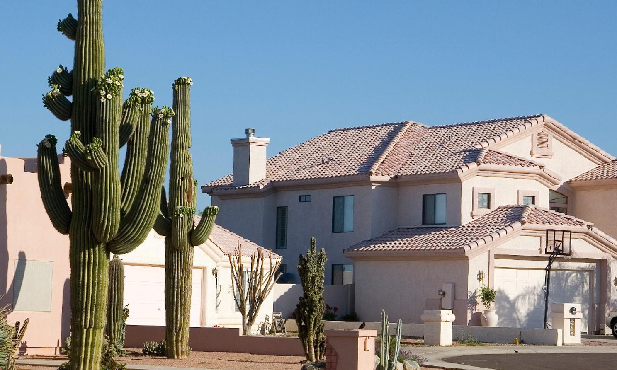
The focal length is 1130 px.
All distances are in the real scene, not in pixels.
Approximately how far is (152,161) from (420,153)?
26207 mm

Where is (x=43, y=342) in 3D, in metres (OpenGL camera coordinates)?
(-6.08, -3.62, -25.79)

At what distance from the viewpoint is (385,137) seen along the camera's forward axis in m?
48.5

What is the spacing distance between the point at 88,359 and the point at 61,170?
8.90 m

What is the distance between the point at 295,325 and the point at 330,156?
9.55 meters

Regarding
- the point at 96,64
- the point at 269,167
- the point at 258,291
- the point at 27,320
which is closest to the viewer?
the point at 96,64

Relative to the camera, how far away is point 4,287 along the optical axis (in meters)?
24.8

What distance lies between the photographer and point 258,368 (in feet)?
78.1

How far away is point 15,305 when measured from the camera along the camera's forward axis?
25.1 m

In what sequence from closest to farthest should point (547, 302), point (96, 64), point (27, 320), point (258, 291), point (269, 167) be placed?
1. point (96, 64)
2. point (27, 320)
3. point (258, 291)
4. point (547, 302)
5. point (269, 167)

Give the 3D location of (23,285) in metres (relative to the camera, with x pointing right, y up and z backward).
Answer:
(-6.42, -2.27, -25.24)

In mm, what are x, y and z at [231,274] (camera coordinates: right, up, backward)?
(-2500, -2895, -36478)

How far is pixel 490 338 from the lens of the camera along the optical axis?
3676 cm

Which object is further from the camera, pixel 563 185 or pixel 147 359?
pixel 563 185

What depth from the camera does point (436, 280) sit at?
40201mm

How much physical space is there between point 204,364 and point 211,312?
1180 cm

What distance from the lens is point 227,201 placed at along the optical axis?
49832 millimetres

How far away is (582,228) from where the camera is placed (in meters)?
41.2

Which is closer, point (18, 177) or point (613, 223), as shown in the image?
point (18, 177)

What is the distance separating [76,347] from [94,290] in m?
1.05

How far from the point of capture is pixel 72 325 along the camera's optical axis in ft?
62.9

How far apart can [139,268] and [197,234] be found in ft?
26.0

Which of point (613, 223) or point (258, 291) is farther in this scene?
point (613, 223)
